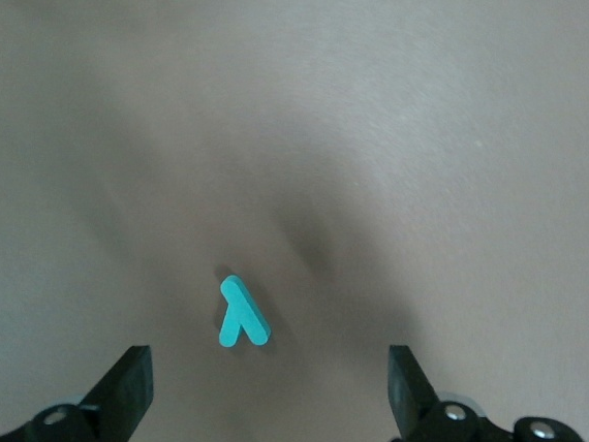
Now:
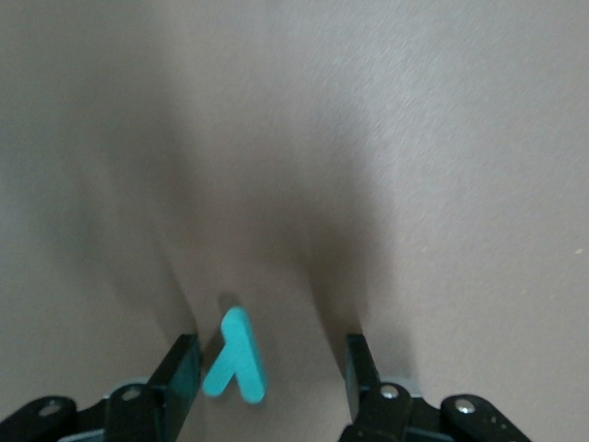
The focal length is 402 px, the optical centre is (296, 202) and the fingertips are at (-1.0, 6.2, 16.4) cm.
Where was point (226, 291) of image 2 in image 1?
[217, 261]
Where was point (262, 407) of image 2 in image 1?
[270, 345]
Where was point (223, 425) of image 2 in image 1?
[242, 366]
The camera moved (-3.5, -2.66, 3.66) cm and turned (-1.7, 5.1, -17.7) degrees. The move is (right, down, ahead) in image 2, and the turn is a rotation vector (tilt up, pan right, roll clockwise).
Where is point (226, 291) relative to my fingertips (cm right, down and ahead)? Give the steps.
In image 1: (217, 261)
Lens distortion: small
Without the rotation = (217, 261) rotated by (1.7, -5.1, 17.7) degrees = (167, 217)
Parallax in y = 217 - 291 = -74 px
Pixels from centre = 217 - 202 = 15 px
Depth = (focal length * move down - pixels from centre * move ahead) / parallax = (402 * (-2.66) - 15 * 3.66) / (-74) = (-1069.32 - 54.9) / (-74) = -1124.22 / (-74) = 15.2 cm
Right of the camera = (x - centre x) * depth / focal length = (226 - 296) * 15.2 / 402 = -2.6 cm
Down from the camera = (y - centre y) * depth / focal length = (291 - 202) * 15.2 / 402 = 3.4 cm
Offset = (right, down, depth) - fingertips = (-2.6, 3.4, 15.2) - (-1.0, 6.2, 16.4) = (-1.6, -2.8, -1.2) cm
Would the fingertips close on that exact spot? no
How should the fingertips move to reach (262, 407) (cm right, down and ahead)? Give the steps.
In image 1: (270, 345)
Lens distortion: small
Without the rotation = (270, 345) rotated by (1.7, -5.1, 17.7) degrees = (194, 314)
Parallax in y = 314 - 407 = -93 px
Pixels from centre = 314 - 202 = 112 px
Depth = (focal length * move down - pixels from centre * move ahead) / parallax = (402 * (-2.66) - 112 * 3.66) / (-93) = (-1069.32 - 409.92) / (-93) = -1479.24 / (-93) = 15.9 cm
Right of the camera = (x - centre x) * depth / focal length = (262 - 296) * 15.9 / 402 = -1.3 cm
Down from the camera = (y - centre y) * depth / focal length = (407 - 202) * 15.9 / 402 = 8.1 cm
Offset = (right, down, depth) - fingertips = (-1.3, 8.1, 15.9) - (-1.0, 6.2, 16.4) = (-0.3, 1.9, -0.5) cm
Would the fingertips close on that exact spot? no
